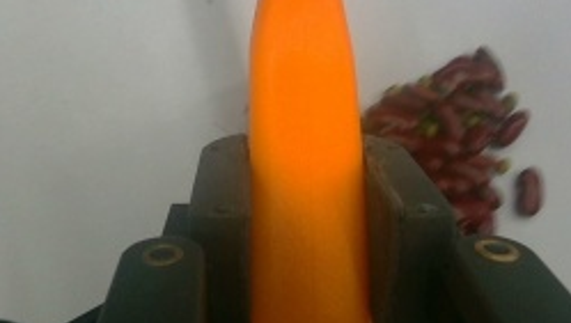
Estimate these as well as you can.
Query: what is distance of the surface at (198,282) to the camera
Roughly is fine.
Result: 0.07 m
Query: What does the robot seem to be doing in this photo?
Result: The gripper is holding an orange object near a pile of beans, perhaps to scoop or move them.
Query: how far away is the surface at (58,168) from the camera in this shot
Roughly is fine.
Result: 0.16 m
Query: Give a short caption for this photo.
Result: Gripper holding an orange object beside dark red beans
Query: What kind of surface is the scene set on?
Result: It is a plain, pale grey or white surface.
Query: Estimate the camera's range to the orange handle at (310,138). Roughly is fine.
Result: 0.09 m
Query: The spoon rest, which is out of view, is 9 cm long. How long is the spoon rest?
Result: 9 cm
